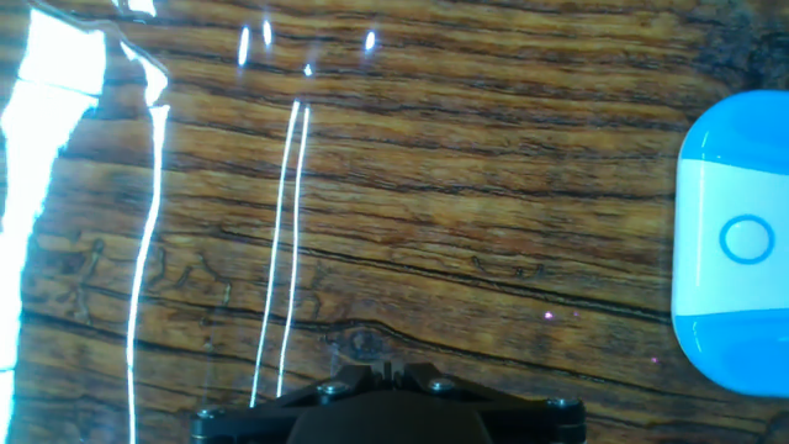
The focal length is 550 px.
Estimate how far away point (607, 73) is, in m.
0.332
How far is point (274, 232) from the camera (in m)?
0.331
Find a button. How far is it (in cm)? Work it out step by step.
Pixel: (746, 233)
Edges: (747, 215), (747, 264)
Span in pixels = 264 - 215 = 49 px
True span ≈ 2.6 cm
Depth = focal length · true span / span in pixels = 550 · 2.6 / 49 = 29.2 cm
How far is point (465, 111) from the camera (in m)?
0.335
